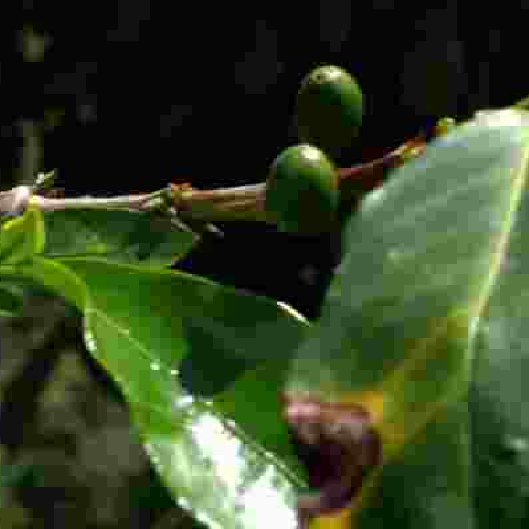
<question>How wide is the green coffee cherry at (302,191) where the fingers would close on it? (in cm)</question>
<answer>1.0 cm</answer>
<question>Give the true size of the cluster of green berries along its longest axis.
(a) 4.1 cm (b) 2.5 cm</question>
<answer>b</answer>
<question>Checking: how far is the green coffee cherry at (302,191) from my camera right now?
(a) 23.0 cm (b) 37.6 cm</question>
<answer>b</answer>
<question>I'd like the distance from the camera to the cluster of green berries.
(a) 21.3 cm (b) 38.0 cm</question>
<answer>b</answer>
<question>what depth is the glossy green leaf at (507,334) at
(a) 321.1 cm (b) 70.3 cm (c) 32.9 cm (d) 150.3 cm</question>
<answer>c</answer>
